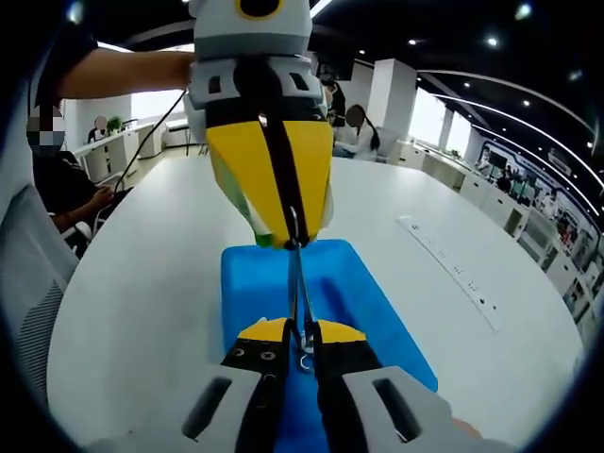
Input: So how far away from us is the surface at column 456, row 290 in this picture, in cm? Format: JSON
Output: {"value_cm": 22.2}
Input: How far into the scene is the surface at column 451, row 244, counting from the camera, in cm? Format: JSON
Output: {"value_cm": 32.3}
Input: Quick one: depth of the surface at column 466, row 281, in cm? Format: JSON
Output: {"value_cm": 23.8}
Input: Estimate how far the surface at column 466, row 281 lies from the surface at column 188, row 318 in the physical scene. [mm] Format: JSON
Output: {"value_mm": 384}
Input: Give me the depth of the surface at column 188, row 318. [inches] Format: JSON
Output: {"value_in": 6.0}
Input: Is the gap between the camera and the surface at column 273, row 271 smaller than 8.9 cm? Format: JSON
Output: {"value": false}
